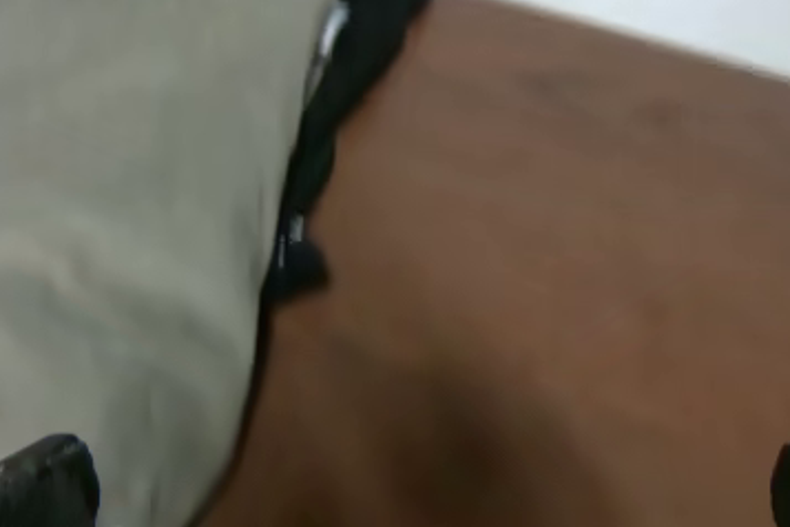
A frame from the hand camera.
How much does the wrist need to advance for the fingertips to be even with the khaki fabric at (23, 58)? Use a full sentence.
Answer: The forward distance from the fingertips along the gripper's pointing direction to the khaki fabric is 285 mm.
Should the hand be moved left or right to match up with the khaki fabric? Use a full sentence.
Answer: In this image, the khaki fabric sits on the gripper's left.
